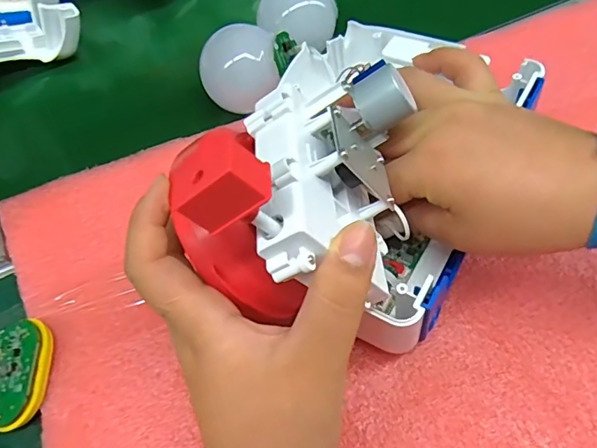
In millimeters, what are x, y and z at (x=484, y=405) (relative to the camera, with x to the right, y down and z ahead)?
(90, 88, 233)

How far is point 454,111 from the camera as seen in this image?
21.4cm

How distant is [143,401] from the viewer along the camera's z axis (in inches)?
9.50

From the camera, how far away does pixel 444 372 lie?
0.795 feet

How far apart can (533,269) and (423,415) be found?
0.10 m

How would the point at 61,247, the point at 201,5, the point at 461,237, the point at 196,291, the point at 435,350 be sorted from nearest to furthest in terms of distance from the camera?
the point at 196,291 < the point at 461,237 < the point at 435,350 < the point at 61,247 < the point at 201,5

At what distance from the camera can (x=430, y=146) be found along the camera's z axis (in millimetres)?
210

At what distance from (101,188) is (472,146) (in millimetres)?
230

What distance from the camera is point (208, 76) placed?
334 mm

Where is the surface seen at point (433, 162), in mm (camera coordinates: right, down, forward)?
(59, -27, 209)

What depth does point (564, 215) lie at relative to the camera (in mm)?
190

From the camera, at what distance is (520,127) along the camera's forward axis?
0.672 ft

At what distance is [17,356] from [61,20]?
0.27 m

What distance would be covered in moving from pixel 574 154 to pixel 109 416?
242mm

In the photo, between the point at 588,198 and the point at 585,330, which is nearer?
the point at 588,198

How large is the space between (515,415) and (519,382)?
1.6 centimetres

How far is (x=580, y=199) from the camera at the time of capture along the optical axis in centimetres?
18.7

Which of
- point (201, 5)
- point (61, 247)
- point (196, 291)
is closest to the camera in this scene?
point (196, 291)

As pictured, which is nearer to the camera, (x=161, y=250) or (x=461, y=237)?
(x=161, y=250)

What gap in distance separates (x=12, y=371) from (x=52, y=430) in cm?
3.7

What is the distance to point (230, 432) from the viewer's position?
0.554ft

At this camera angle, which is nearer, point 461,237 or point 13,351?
point 461,237

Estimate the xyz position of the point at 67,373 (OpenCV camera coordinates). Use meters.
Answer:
(-0.120, 0.078, 0.250)
